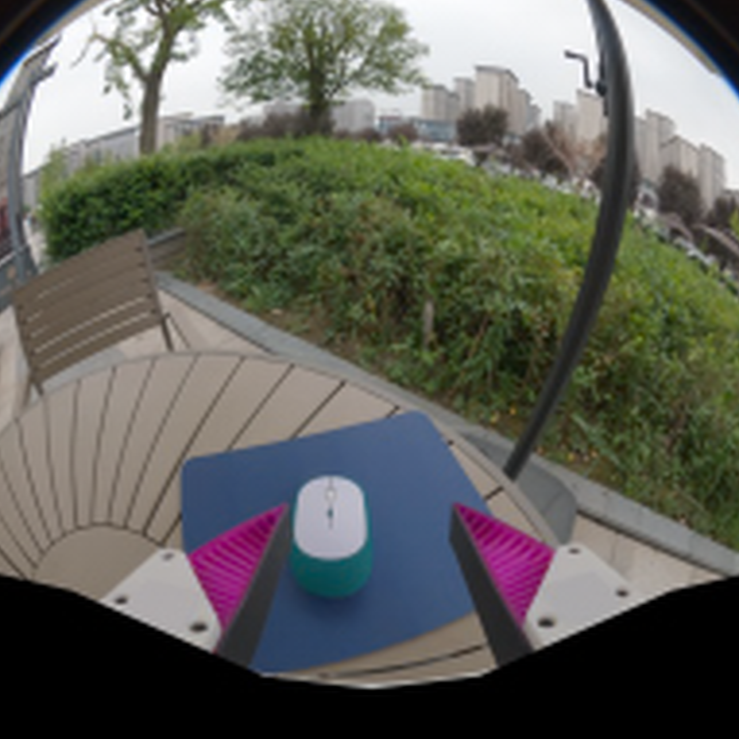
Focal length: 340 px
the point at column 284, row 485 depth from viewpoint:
0.270 m
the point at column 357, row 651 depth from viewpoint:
0.164 m
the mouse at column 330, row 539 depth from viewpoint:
0.187 m
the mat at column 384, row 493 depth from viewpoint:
0.270 m
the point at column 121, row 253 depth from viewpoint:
0.683 m
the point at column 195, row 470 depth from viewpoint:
0.271 m
